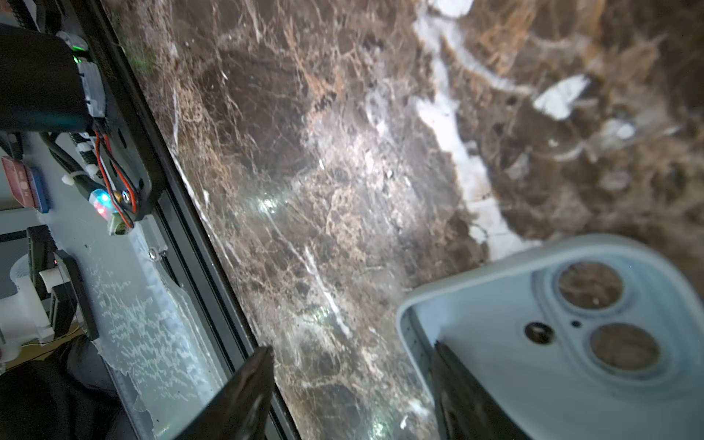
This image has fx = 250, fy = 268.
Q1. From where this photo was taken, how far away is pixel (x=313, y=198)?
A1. Around 11.4 cm

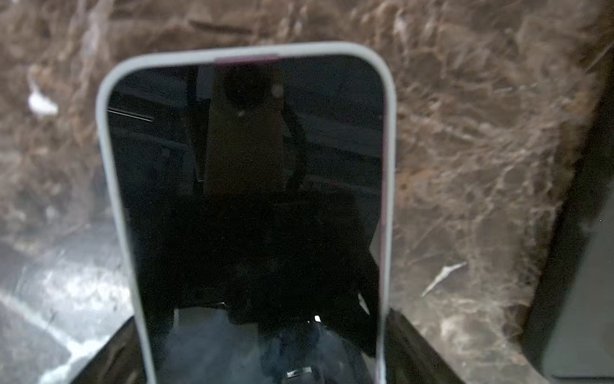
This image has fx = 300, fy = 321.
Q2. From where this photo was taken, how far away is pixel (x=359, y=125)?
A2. Around 8.7 cm

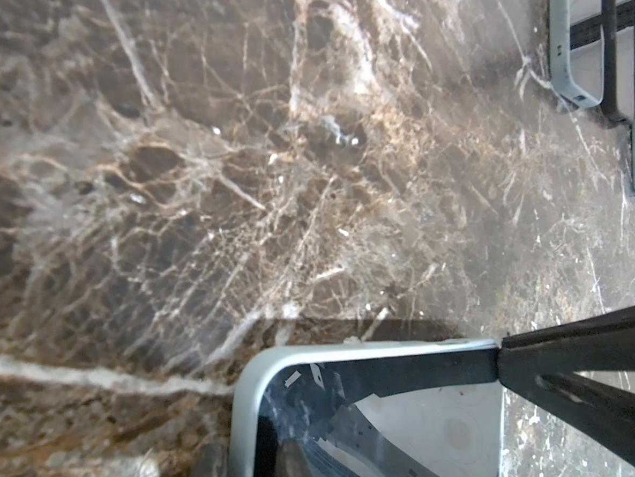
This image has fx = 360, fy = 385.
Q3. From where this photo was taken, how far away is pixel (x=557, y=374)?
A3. Around 16.7 cm

